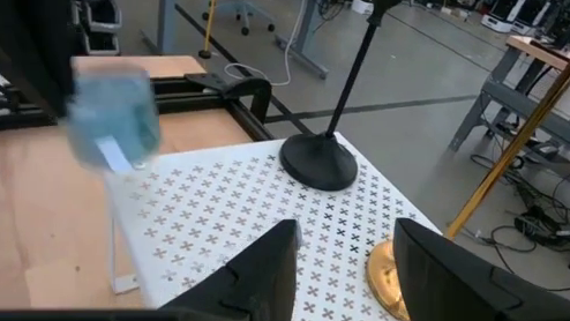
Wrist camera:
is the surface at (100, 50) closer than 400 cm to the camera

yes

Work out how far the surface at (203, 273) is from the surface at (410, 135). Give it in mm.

The Euclidean distance from the surface at (203, 273) to the surface at (410, 135) measures 2588 mm.

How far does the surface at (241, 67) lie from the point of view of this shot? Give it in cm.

The surface at (241, 67) is at a depth of 273.3 cm.

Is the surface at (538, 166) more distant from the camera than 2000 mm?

yes

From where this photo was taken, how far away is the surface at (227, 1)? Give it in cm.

The surface at (227, 1) sits 348.3 cm from the camera.

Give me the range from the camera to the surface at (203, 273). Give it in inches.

The distance from the camera to the surface at (203, 273) is 8.3 in.

